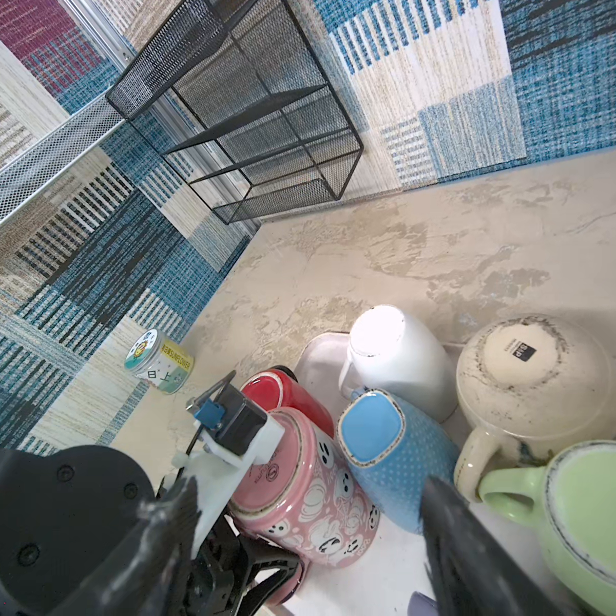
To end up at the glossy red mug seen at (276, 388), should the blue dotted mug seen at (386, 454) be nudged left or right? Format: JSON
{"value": "left"}

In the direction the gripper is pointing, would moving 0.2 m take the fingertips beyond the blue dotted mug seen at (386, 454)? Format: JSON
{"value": true}

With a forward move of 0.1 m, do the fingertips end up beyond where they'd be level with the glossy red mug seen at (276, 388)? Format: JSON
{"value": false}

